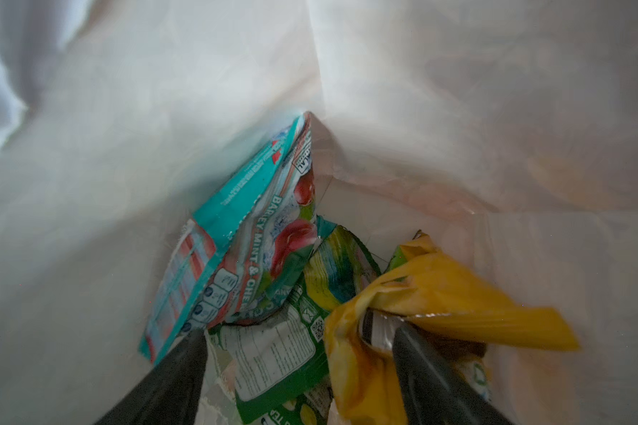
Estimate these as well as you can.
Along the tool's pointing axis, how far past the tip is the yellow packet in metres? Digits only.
0.017
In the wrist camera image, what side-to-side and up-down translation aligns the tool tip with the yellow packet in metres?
0.060 to the right, then 0.006 up
